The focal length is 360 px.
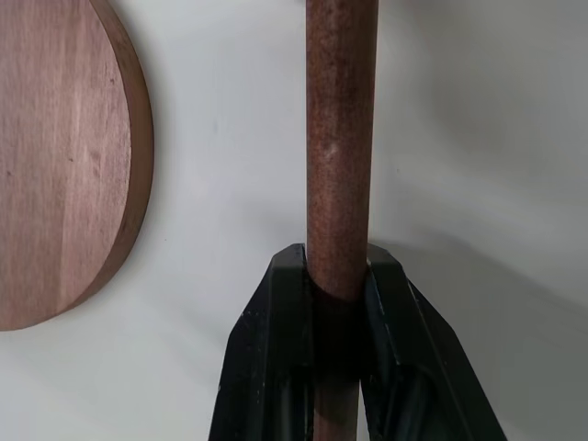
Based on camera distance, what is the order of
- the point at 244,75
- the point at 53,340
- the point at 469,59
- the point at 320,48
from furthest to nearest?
1. the point at 53,340
2. the point at 244,75
3. the point at 469,59
4. the point at 320,48

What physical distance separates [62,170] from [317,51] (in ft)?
0.359

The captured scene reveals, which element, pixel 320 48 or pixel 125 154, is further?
pixel 125 154

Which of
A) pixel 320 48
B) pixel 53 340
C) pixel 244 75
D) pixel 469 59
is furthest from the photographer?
pixel 53 340

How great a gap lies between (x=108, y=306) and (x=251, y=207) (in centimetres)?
7.6

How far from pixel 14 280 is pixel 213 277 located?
0.083 metres

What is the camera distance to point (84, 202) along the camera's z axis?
128 millimetres

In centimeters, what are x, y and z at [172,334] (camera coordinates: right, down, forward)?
(-4.7, 4.4, 14.1)

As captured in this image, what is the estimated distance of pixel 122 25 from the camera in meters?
0.123

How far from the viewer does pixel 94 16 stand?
0.116 meters

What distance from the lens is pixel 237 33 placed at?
4.59 inches

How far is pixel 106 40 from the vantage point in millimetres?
116

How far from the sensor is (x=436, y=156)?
0.340 feet

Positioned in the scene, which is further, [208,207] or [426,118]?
[208,207]

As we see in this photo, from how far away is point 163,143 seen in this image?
0.129 metres

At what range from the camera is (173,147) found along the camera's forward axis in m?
0.129

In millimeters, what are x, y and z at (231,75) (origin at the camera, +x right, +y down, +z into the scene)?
(-20, -49, 119)

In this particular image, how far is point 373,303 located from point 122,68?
0.360 feet

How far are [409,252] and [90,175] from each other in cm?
11.1

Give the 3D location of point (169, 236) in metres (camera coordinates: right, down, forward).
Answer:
(-0.045, 0.005, 0.134)

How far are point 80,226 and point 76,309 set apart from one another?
4.4cm

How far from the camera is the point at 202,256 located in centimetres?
13.2
